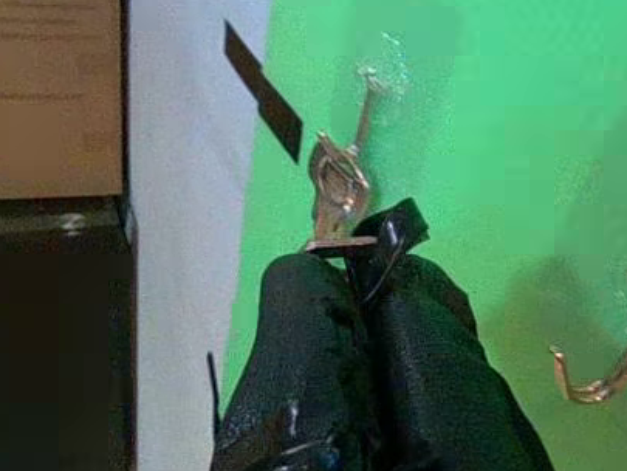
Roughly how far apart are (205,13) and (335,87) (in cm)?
16.3

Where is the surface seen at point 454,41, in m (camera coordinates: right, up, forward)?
(0.034, 0.046, 0.150)

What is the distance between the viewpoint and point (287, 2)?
0.236 m

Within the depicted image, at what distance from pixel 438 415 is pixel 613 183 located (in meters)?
0.069

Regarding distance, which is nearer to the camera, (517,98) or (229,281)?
(517,98)

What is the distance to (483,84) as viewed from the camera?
14.2cm

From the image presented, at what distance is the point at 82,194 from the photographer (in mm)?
609

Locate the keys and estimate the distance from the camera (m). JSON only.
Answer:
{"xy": [338, 186], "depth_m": 0.186}

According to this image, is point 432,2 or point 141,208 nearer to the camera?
point 432,2

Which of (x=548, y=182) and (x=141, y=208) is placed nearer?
(x=548, y=182)

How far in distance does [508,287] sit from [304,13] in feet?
0.433

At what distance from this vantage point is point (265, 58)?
0.852 feet

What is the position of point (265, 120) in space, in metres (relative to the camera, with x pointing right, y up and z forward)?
(-0.020, 0.048, 0.262)

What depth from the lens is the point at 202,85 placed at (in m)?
0.353

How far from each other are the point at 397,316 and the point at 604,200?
0.058m

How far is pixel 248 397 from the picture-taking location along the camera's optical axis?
0.067 metres

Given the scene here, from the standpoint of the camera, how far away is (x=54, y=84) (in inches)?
21.40

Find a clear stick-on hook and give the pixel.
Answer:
(373, 85)

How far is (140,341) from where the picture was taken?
2.210 ft
